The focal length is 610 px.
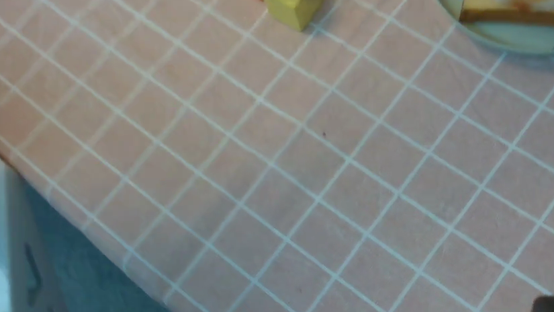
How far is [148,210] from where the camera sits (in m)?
0.509

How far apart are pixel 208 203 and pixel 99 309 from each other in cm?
94.0

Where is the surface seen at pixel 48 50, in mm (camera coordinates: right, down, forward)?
(-210, -97, 595)

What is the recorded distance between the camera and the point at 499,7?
18.97 inches

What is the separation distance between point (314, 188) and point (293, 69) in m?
0.111

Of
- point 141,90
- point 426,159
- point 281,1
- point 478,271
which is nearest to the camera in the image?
point 478,271

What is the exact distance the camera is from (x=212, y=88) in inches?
21.22

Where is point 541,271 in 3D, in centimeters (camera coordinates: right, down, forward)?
(18.8, 8.2, 41.7)

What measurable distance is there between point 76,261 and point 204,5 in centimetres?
96.6

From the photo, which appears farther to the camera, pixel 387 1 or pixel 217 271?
pixel 387 1

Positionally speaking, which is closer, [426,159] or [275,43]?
[426,159]

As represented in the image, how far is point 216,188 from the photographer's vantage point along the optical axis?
0.502 metres

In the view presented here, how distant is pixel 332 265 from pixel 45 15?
1.219ft

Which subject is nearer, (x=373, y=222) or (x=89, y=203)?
(x=373, y=222)

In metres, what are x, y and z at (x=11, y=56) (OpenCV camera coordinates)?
(-0.246, -0.091, 0.602)

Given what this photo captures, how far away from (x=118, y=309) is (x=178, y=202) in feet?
2.963

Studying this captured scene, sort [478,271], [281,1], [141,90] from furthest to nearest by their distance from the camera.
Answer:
[141,90], [281,1], [478,271]

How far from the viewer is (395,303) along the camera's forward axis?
0.433 metres

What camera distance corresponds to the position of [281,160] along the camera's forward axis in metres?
0.498

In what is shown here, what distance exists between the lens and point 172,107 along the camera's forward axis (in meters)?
0.541

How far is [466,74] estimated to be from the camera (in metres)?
0.489

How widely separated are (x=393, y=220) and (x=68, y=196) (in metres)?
0.275

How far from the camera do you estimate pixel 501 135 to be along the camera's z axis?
18.22 inches
